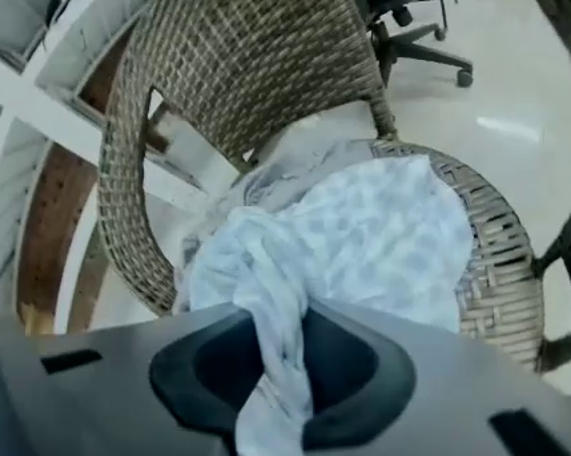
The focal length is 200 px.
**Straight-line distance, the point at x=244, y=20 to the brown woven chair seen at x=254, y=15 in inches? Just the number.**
0.6

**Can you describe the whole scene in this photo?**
A gripper holds a bunched-up pale blue and white cloth above a woven wicker-style chair, with a greyish cloth also lying on the seat. The chair stands on a shiny pale floor, and the wheeled base of another chair is visible behind it. White beams and brown panels appear along the left side.

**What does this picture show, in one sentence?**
A gripper is pinching a light patterned cloth over the seat of a woven chair.

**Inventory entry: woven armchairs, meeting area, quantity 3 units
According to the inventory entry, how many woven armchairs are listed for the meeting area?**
The entry lists 3 units.

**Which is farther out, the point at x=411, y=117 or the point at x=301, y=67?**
point at x=411, y=117

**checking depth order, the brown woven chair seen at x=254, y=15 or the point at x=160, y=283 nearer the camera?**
brown woven chair seen at x=254, y=15

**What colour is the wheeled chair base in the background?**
Black.

